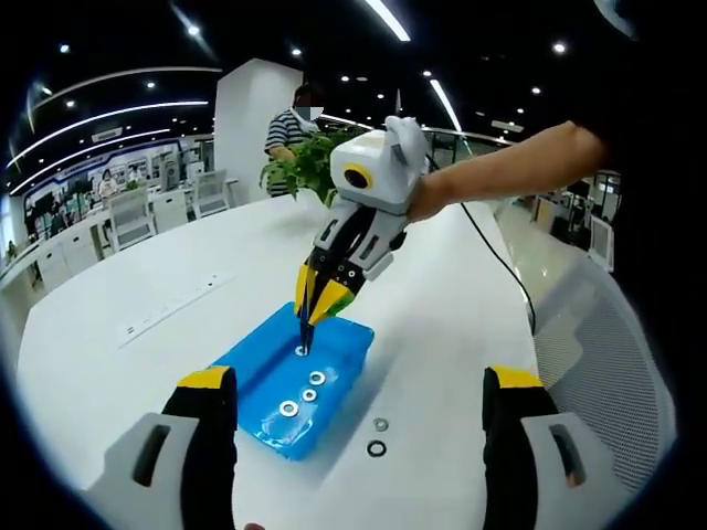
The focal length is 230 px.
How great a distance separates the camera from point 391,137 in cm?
17.9

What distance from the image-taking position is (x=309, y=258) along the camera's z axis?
8.92 inches

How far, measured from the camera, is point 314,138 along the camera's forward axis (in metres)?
0.68

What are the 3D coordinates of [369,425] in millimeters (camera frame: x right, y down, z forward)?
(11, 162, 196)

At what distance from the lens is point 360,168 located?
177 mm

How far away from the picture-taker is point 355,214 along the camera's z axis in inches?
9.27

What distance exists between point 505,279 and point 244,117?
3381mm

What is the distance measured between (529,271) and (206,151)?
682.1cm

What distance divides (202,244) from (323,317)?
1.963 feet

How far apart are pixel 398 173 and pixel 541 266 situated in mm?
3398

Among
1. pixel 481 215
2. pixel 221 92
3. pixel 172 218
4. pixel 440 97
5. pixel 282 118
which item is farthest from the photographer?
pixel 440 97

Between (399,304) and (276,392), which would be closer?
(276,392)

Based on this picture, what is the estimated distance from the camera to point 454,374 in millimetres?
256

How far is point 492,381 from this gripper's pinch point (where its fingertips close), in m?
0.07

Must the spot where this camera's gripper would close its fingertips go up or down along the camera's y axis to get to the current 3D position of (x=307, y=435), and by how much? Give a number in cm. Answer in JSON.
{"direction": "down", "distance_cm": 7.7}

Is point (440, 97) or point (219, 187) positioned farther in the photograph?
point (440, 97)

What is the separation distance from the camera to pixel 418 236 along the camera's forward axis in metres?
0.72

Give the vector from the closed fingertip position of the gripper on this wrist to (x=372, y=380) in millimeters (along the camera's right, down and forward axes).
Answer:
(13, 76, 136)

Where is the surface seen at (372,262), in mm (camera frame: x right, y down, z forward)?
(13, -4, 207)

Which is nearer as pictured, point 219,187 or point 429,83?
point 219,187

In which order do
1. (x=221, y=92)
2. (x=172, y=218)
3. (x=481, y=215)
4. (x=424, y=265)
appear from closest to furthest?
(x=424, y=265)
(x=481, y=215)
(x=172, y=218)
(x=221, y=92)

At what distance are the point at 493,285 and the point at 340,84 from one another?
4827mm

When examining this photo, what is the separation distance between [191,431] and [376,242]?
0.651 feet

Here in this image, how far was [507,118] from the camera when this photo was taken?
3753 mm

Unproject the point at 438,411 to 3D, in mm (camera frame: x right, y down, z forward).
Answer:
(87, 159, 209)

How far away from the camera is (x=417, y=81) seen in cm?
322.6

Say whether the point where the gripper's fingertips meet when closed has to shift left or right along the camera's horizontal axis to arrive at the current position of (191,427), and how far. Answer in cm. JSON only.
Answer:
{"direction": "left", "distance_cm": 5.5}
